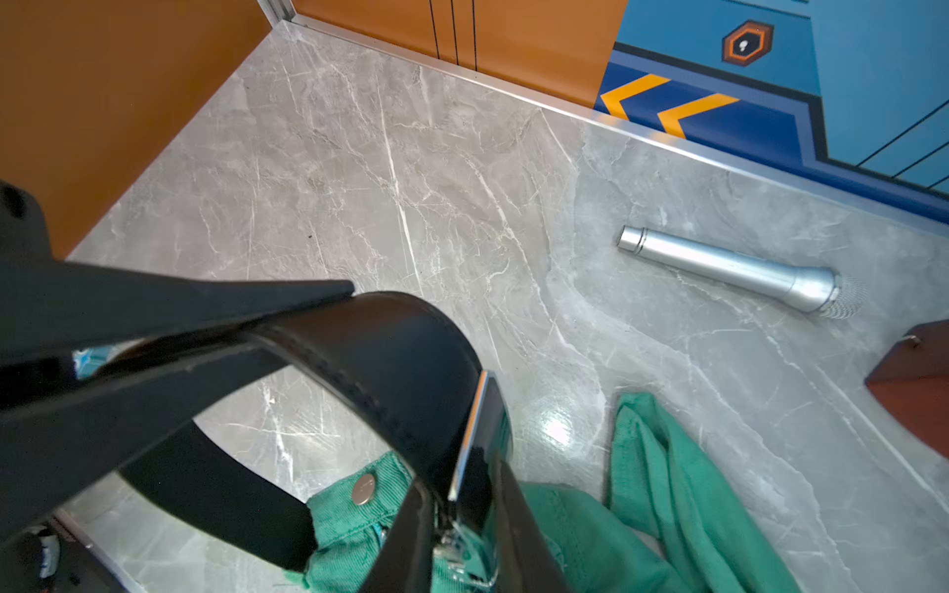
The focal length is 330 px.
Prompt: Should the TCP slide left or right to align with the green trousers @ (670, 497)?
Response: right

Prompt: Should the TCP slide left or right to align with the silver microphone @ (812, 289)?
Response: right

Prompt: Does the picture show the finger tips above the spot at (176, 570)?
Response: yes

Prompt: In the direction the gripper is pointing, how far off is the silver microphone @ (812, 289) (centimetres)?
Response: 24 cm

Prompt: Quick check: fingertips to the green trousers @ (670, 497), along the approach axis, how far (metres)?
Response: 0.13 m

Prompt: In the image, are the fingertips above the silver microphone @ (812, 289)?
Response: no

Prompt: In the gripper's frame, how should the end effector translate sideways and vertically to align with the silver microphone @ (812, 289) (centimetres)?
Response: right by 35 cm and down by 6 cm

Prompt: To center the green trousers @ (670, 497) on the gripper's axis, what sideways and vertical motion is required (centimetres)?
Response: right by 19 cm and down by 21 cm

